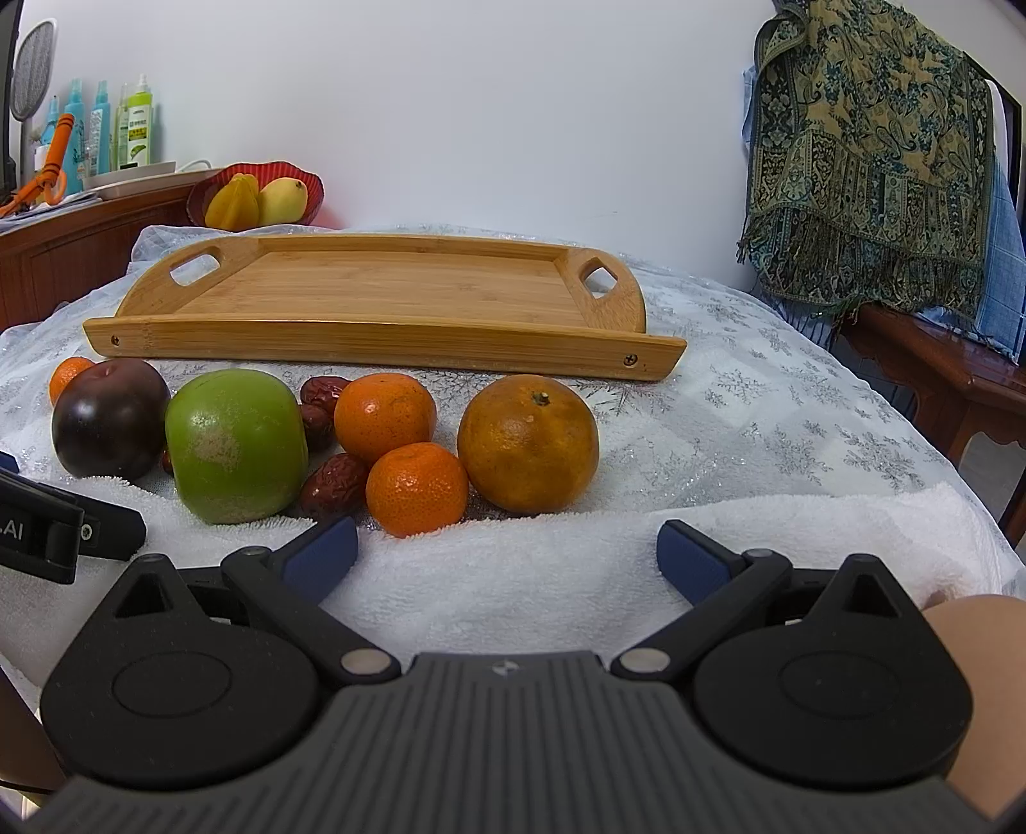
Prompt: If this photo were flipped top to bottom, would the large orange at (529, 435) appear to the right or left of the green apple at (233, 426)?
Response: right

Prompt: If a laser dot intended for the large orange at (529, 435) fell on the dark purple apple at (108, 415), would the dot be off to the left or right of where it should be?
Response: left

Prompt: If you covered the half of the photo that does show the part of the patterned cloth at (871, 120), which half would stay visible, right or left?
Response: left

